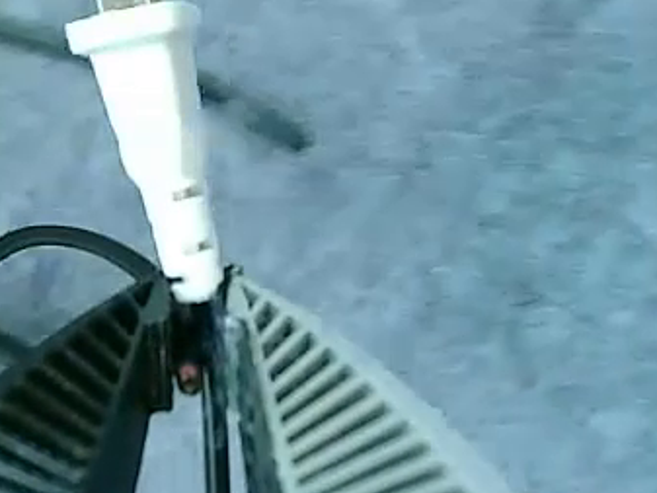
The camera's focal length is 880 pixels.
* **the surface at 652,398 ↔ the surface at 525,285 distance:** 4.4 cm
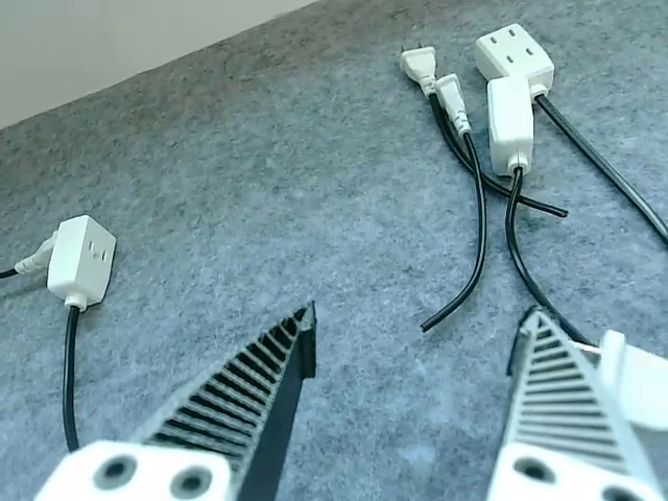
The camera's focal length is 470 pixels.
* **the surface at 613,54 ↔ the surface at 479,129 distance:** 9.4 cm
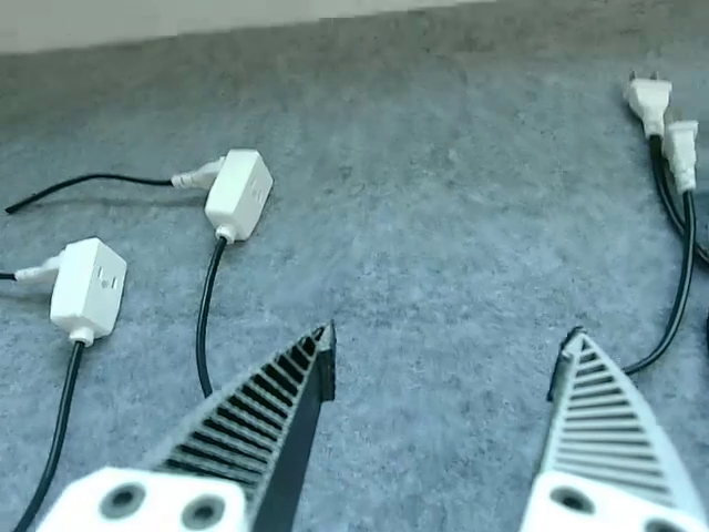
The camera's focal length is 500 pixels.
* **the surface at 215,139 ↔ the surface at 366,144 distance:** 10.9 cm
